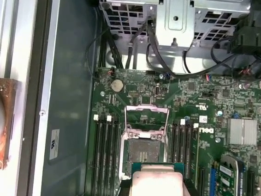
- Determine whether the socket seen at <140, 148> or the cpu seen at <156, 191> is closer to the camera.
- The cpu
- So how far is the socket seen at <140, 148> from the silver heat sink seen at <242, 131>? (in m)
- 0.166 metres
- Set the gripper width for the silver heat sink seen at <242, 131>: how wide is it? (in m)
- 0.047 metres
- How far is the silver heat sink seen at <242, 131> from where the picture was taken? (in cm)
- 29.3 centimetres
